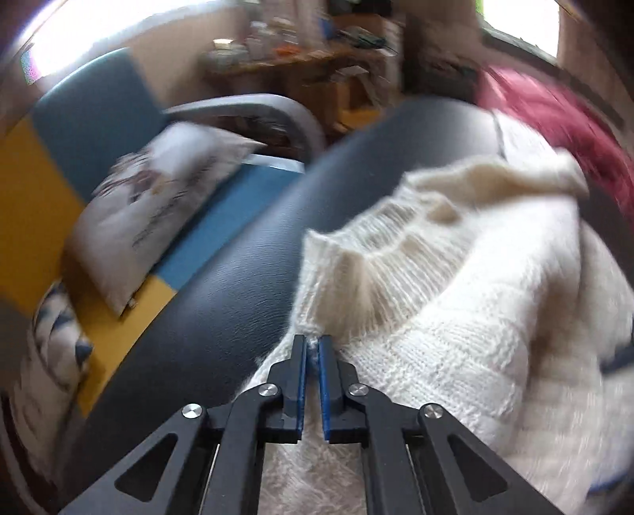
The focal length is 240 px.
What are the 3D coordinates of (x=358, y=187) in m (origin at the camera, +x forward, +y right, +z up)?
(0.208, 0.041, 0.080)

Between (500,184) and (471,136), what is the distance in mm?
153

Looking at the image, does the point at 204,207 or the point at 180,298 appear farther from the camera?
the point at 204,207

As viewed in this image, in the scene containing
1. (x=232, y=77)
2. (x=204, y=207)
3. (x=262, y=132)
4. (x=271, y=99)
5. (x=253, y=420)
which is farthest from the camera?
(x=262, y=132)

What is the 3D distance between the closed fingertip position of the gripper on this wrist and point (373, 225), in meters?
0.091

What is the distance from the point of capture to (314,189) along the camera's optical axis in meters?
0.215

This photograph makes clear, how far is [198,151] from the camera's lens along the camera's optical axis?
457 mm

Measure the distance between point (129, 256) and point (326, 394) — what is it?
48.3 centimetres

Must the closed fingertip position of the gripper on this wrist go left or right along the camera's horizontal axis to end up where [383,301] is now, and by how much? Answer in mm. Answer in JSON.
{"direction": "right", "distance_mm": 39}

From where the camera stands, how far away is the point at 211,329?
15.3 cm

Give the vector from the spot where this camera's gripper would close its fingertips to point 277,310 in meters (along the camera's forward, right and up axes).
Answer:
(0.024, -0.023, 0.012)

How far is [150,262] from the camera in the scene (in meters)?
0.407

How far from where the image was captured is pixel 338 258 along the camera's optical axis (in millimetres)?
124

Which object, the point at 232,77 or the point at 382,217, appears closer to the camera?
the point at 382,217

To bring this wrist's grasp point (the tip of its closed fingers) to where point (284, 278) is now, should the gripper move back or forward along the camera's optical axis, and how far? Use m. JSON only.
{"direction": "forward", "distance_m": 0.036}

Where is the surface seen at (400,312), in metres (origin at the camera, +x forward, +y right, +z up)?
(0.127, 0.048, -0.020)

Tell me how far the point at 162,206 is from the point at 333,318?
1.519 ft

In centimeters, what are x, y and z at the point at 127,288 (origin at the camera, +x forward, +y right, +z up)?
(37.7, -36.8, -2.5)

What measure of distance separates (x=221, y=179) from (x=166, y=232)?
0.171 m

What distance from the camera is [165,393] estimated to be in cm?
13.2

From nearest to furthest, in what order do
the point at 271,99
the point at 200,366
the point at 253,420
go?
the point at 253,420 < the point at 200,366 < the point at 271,99

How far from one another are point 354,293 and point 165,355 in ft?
0.465

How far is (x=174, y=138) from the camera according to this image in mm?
463

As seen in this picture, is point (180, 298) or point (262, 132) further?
point (262, 132)

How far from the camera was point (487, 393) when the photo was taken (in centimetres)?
7.8

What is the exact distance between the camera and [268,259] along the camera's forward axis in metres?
0.177

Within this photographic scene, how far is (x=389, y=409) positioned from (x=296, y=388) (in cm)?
3.3
